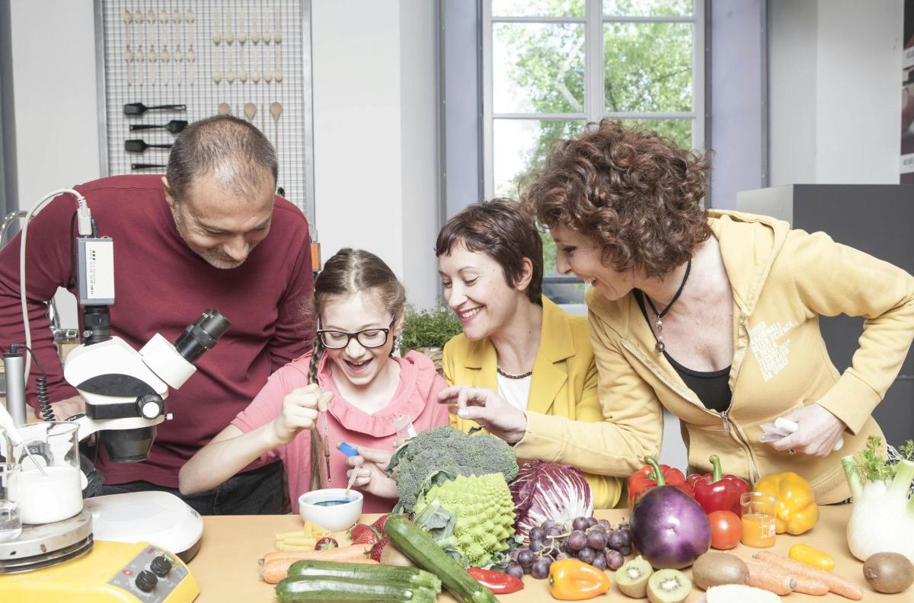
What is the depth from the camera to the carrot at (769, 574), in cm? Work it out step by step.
Opposite edges: (746, 566), (795, 585)
Real span across the line of sight ~ 8.8 cm
Span in the image = sqrt((795 - 746)**2 + (585 - 566)**2) = 53 px
Focal length ~ 740 px
Depth = focal length * real span / span in the image = 740 * 8.8 / 53 = 122.9 cm
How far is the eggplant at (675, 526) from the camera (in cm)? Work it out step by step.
Opposite edges: (669, 485), (669, 568)
Real span across the line of sight ~ 15.1 cm
Span in the image = 568 - 485 = 83 px
Depth = focal length * real span / span in the image = 740 * 15.1 / 83 = 134.6 cm
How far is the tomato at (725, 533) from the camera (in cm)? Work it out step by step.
Opposite edges: (724, 510), (724, 550)
Real span across the line of sight ~ 7.7 cm
Span in the image = 550 - 510 = 40 px
Depth = focal length * real span / span in the image = 740 * 7.7 / 40 = 142.4 cm
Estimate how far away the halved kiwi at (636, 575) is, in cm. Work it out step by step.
Opposite edges: (637, 555), (637, 599)
Real span across the line of sight ~ 7.4 cm
Span in the image = 599 - 555 = 44 px
Depth = focal length * real span / span in the image = 740 * 7.4 / 44 = 124.5 cm
